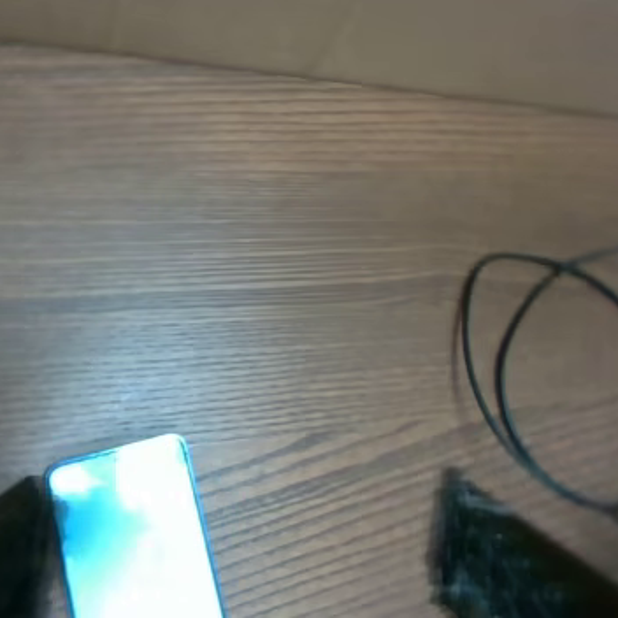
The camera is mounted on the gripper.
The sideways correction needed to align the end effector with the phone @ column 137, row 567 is 5.8 cm to the left.
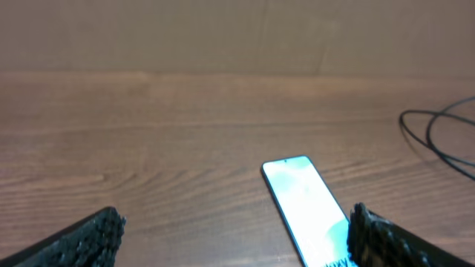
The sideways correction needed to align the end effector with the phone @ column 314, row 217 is 9.1 cm to the right.
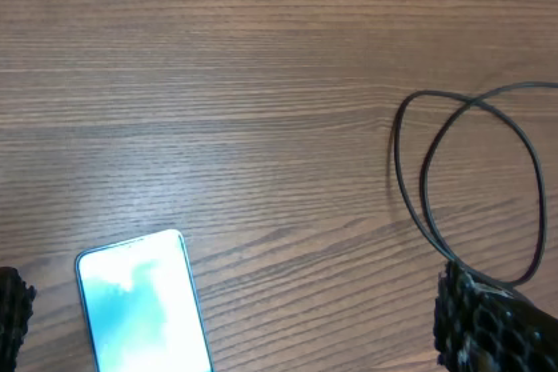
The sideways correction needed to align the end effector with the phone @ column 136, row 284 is 6.9 cm to the left.
